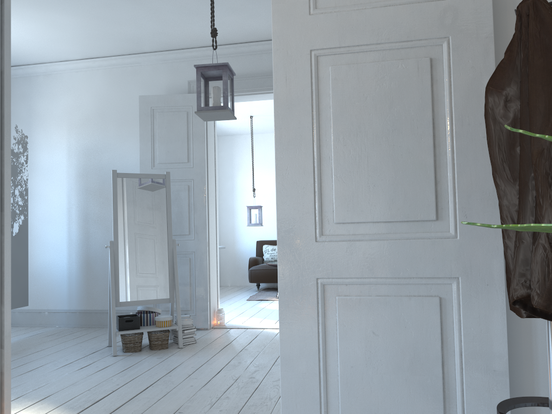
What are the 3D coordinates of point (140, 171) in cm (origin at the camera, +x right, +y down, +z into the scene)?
(-135, -44, 476)

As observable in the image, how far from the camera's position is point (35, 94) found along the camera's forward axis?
17.2ft

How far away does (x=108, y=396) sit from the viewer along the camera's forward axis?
109 inches

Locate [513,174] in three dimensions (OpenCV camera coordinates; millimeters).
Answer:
(546, -94, 1097)

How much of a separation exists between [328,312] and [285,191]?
40 cm

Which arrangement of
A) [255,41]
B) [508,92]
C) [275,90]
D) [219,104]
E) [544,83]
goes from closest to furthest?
[544,83], [508,92], [275,90], [219,104], [255,41]

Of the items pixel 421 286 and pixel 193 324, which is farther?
pixel 193 324

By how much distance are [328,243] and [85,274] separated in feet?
13.8

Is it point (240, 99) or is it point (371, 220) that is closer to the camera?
point (371, 220)

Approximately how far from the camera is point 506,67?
1105mm

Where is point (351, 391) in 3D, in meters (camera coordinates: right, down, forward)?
(0.23, 0.53, 1.45)

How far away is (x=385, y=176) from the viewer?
1451 mm

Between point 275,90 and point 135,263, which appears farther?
point 135,263

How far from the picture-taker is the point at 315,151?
1498 millimetres

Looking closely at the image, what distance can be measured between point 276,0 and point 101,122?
13.2 feet

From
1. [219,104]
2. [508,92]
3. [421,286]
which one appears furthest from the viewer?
[219,104]

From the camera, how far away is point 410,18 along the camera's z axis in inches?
57.3

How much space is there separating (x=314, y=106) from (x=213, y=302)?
3634 millimetres

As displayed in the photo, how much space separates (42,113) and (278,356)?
373 cm

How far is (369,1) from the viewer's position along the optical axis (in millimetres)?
1487

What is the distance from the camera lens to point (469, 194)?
1404 mm

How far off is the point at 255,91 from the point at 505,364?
3.84 metres

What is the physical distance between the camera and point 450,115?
1.42 metres
